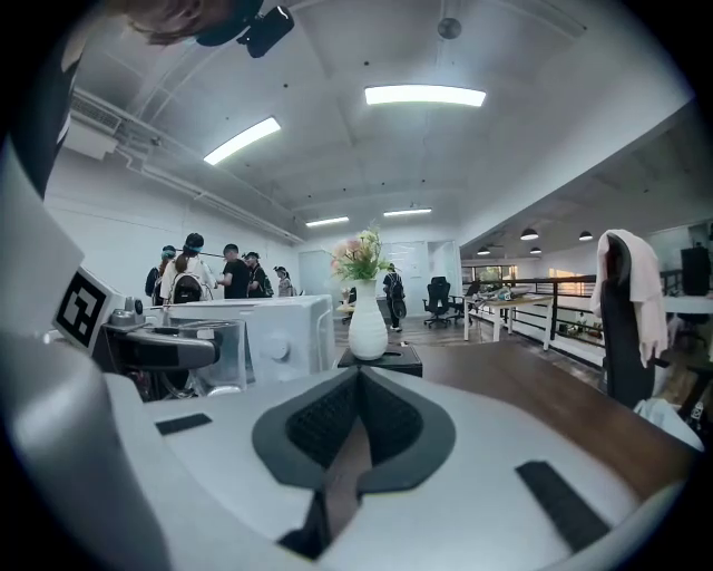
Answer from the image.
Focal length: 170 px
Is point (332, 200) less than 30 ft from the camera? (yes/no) Yes
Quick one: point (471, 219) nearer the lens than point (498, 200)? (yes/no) No
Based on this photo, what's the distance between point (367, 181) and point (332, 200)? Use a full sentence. The direct distance between point (367, 181) and point (332, 200) works out to 4 ft.
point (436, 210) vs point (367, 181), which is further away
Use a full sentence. Given point (436, 210) and point (367, 181), the farther one from the lens is point (436, 210).
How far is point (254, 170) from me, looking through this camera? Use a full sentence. The z-distance from the camera to point (254, 170) is 10 ft.
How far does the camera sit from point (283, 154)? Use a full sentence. The camera is separated from point (283, 154) by 9 ft.
